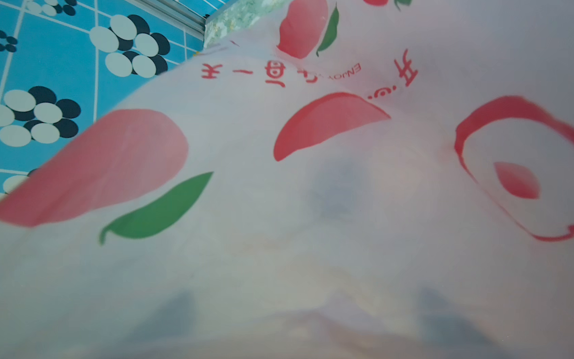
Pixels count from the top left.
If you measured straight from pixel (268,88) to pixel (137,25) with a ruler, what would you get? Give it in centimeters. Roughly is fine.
59 cm.
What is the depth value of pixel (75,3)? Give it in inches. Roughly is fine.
18 in.
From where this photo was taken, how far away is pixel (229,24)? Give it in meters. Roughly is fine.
0.47 m.
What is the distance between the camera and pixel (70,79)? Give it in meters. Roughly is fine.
0.47 m.
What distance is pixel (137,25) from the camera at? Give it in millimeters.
529 mm.
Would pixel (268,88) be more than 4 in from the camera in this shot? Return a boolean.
True
